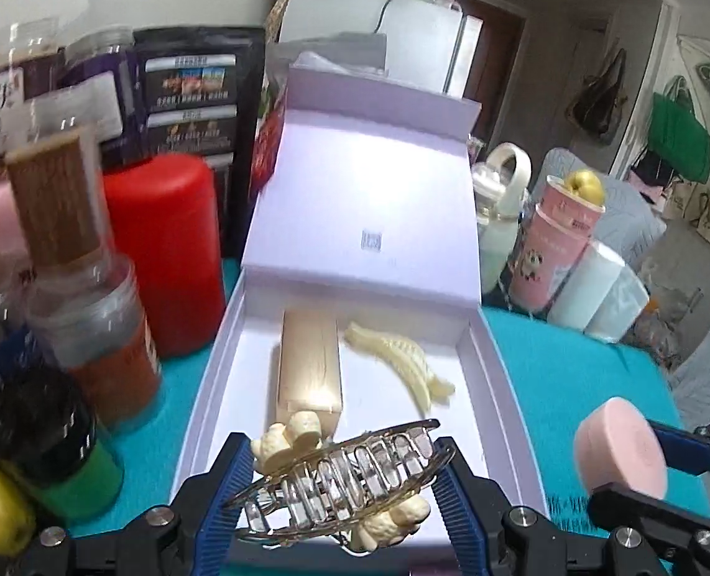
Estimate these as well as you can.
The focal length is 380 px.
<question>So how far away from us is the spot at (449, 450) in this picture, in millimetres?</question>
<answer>Around 99 millimetres.</answer>
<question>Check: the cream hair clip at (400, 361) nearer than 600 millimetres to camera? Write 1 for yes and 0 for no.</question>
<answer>1</answer>
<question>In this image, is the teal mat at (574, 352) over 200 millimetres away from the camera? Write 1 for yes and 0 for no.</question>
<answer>1</answer>
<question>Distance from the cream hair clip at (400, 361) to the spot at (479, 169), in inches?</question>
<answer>About 9.9 inches.</answer>
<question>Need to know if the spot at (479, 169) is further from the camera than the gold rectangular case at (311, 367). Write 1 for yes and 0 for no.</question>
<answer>1</answer>
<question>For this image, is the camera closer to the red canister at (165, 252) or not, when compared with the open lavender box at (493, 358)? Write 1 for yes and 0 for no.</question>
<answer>1</answer>
